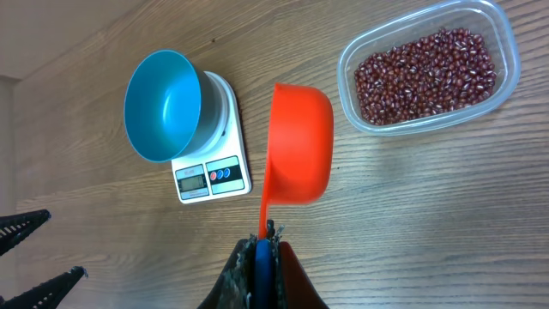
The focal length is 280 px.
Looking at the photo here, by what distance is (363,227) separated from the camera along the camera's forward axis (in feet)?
1.210

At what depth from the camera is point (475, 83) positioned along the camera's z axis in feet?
0.910

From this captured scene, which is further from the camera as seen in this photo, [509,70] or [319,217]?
[319,217]

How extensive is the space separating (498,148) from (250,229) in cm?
34.7

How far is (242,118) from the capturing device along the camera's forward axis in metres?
0.466

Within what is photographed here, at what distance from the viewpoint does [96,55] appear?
67.8 cm

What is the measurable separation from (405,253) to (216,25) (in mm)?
470

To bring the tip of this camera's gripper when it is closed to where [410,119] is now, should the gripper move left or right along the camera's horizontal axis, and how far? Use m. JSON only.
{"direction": "right", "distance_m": 0.151}

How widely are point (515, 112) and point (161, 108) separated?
0.497 metres

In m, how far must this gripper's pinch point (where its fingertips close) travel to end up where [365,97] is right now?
0.281

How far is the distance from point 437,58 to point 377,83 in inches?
2.57

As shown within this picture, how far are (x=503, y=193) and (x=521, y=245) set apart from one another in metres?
0.056

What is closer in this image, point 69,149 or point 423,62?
point 423,62

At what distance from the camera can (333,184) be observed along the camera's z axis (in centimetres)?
39.0

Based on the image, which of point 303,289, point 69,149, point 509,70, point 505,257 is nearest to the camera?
point 303,289

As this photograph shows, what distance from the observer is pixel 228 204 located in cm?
47.4

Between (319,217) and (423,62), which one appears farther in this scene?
(319,217)

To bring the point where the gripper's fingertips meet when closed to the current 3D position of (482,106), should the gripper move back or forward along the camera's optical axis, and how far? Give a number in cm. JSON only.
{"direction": "forward", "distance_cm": 16.0}

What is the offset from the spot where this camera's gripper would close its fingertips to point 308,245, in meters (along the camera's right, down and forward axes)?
(0.053, 0.099, 0.309)

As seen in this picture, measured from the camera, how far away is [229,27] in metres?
0.485

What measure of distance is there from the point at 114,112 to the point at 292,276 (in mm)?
689

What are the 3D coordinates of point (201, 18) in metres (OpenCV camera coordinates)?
(-0.133, -0.252, 0.518)

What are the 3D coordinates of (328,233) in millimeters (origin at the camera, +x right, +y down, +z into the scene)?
(79, 112, 391)

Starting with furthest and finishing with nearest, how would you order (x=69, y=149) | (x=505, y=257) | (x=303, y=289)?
1. (x=69, y=149)
2. (x=505, y=257)
3. (x=303, y=289)

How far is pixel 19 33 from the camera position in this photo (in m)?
0.659

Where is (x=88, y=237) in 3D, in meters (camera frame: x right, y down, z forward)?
(-0.444, 0.204, 0.668)

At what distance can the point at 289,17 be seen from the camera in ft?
1.415
